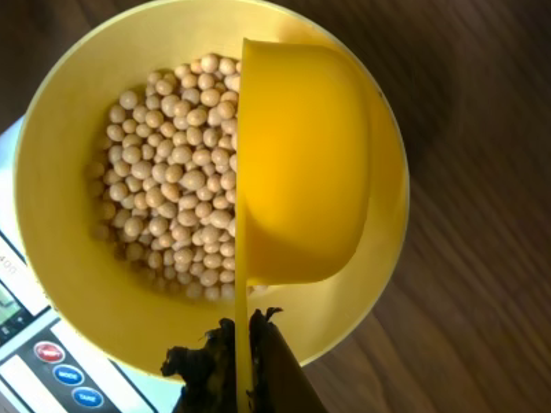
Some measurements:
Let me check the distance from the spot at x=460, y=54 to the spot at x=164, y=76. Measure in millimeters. 140
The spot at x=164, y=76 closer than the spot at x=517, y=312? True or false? True
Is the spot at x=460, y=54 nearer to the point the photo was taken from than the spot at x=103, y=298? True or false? False
